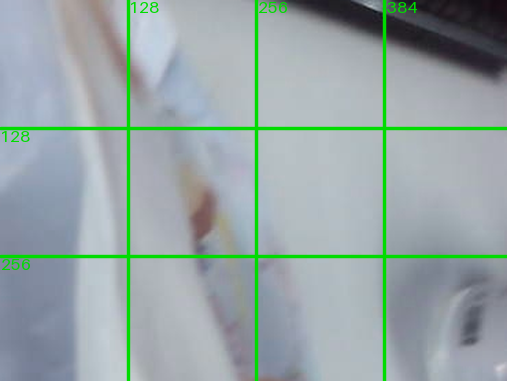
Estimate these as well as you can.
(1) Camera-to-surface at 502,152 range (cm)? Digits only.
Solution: 33.3
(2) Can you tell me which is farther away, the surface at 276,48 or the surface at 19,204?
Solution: surface at 276,48
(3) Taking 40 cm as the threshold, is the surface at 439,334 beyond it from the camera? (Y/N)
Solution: N
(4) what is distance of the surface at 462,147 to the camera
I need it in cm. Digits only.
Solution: 31.0
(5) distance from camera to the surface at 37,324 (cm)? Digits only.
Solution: 15.7
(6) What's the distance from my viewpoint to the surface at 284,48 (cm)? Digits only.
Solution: 24.7
